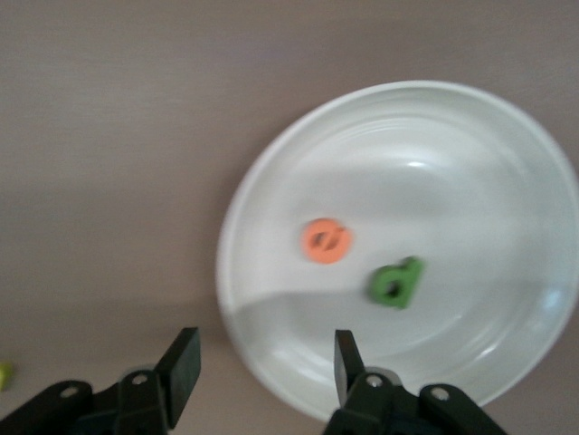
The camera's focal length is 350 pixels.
Question: Tell me the distance from the viewpoint to the beige plate @ column 452, row 163.
Answer: Roughly 19.7 centimeters.

Question: What's the depth to the spot at column 219, row 235?
Answer: Roughly 20.6 centimeters.

Question: Could you estimate how far the spot at column 247, row 265 is from the camera?
Answer: Roughly 19.5 centimeters.

Question: What's the length of the vector from the spot at column 219, row 235 to the beige plate @ column 452, row 163?
Answer: Roughly 14.0 centimeters.

